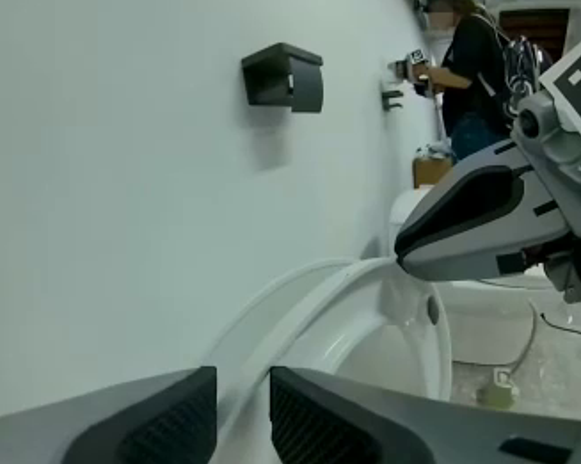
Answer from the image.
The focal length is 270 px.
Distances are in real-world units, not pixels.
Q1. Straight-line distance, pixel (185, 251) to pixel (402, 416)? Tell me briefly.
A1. distance from pixel (185, 251) to pixel (402, 416) is roughly 426 mm

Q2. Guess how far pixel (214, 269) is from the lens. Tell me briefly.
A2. Measured from the camera, pixel (214, 269) is 495 mm away.

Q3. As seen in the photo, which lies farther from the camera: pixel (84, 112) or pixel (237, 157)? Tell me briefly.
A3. For pixel (84, 112) versus pixel (237, 157), the deeper object is pixel (237, 157).

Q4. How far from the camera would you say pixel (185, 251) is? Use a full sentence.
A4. In this image, the depth of pixel (185, 251) is roughly 437 mm.

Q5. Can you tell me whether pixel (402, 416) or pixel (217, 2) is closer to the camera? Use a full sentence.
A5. Between pixel (402, 416) and pixel (217, 2), the one closer to the camera is pixel (402, 416).

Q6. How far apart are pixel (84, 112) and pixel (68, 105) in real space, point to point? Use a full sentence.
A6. Pixel (68, 105) lies at a distance from pixel (84, 112) of about 24 mm.

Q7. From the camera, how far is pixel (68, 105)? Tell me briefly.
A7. The z-distance from the camera to pixel (68, 105) is 256 mm.

